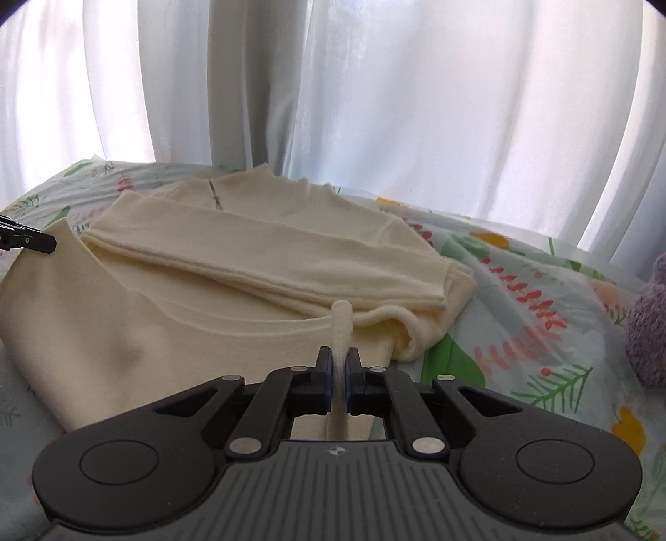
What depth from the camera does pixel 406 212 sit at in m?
0.44

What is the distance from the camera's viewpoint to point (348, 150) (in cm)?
46.6

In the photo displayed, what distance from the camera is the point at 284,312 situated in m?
0.26

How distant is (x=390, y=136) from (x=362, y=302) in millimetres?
307

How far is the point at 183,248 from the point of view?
0.29m

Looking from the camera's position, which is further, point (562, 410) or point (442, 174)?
point (442, 174)

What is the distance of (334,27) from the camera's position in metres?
0.33

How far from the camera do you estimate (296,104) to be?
1.403 ft

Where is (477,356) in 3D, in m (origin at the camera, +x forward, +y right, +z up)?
(0.239, 0.120, -0.063)

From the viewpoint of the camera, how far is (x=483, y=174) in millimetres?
417

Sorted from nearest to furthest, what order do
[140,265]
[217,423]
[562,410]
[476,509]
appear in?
[476,509] < [217,423] < [562,410] < [140,265]

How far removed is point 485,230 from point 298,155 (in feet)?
1.05

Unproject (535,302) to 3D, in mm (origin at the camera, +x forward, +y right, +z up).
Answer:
(281, 212, -22)

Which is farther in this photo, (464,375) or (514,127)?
(514,127)

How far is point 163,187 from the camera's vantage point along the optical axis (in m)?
0.41

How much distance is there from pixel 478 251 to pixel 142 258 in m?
0.38

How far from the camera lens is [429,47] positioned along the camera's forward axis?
32.0 cm

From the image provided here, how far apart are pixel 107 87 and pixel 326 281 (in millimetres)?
677

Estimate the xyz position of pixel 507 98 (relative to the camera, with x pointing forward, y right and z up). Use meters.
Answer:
(0.324, 0.235, 0.253)

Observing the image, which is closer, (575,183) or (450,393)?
(450,393)

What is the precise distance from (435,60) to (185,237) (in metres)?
0.40

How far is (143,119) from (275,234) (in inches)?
18.75

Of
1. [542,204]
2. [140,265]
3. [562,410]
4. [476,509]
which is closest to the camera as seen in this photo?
[476,509]
